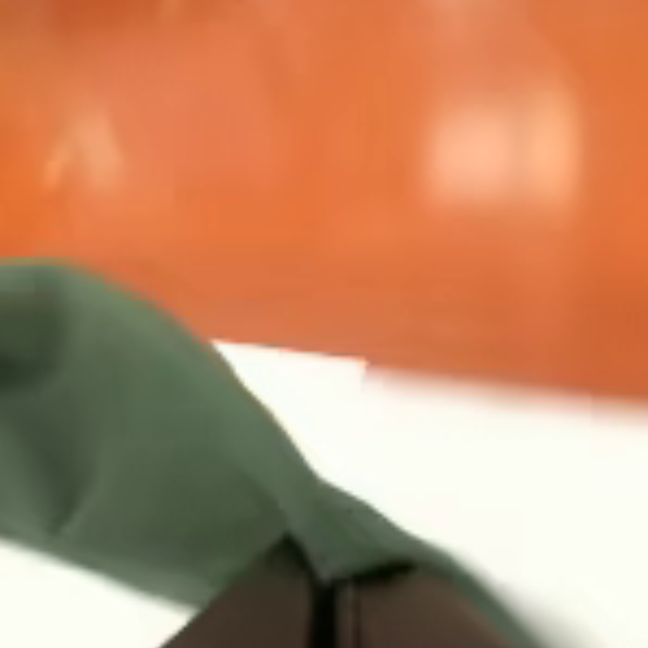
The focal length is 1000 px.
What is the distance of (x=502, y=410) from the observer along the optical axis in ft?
2.36

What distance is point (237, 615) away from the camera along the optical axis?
14.6 centimetres

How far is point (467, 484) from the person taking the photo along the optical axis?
691mm

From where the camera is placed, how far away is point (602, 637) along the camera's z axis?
609 millimetres

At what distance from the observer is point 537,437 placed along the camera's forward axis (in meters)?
0.70

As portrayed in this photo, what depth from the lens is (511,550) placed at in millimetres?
656

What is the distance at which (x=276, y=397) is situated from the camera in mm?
791

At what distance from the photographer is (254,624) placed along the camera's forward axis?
14.1 centimetres

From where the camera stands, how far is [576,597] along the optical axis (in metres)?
0.63

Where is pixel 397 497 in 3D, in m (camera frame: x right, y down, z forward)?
(0.052, 0.124, 0.704)
